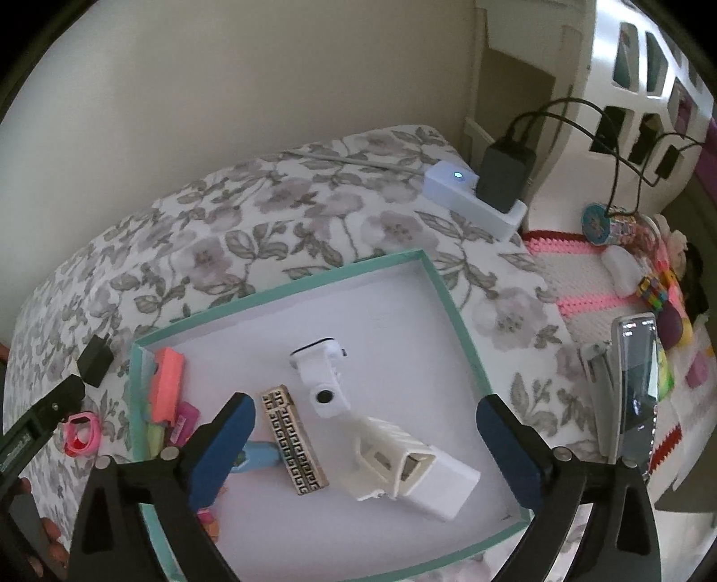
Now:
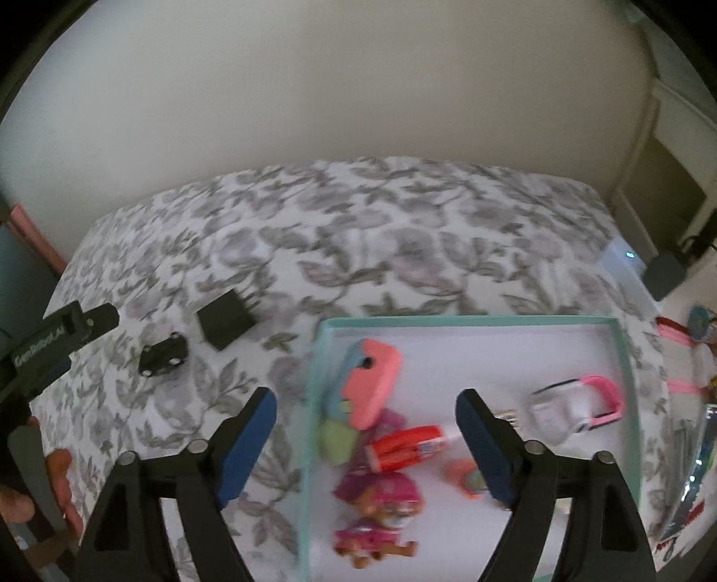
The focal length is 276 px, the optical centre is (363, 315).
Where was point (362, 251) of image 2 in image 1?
[172, 273]
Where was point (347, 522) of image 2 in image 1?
hidden
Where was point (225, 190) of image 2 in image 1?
[97, 251]
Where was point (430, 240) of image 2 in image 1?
[218, 243]
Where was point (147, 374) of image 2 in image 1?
[64, 420]
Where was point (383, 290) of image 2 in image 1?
[183, 302]
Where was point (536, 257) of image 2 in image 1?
[325, 219]
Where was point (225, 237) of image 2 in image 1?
[94, 294]
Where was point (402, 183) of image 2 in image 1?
[212, 196]
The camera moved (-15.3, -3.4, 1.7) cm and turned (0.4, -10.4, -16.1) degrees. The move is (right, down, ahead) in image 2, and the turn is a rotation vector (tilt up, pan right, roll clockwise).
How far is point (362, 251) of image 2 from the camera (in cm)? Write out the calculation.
Match in image 1: (172, 273)
Lens distortion: too large to triangulate
Depth by eye ~ 28.6 cm
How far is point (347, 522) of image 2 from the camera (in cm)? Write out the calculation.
Match in image 1: hidden, so can't triangulate
Depth by eye ~ 16.6 cm
